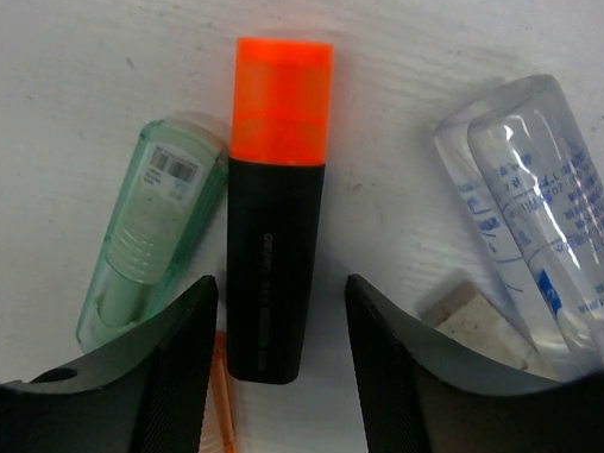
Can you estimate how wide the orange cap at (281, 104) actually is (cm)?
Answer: Something like 2.5 cm.
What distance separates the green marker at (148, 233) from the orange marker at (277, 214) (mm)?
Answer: Estimated: 40 mm.
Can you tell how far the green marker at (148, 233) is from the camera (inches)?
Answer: I'd say 5.5 in.
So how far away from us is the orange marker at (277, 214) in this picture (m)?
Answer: Approximately 0.129 m.
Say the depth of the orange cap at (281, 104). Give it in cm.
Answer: Roughly 12.3 cm from the viewpoint.
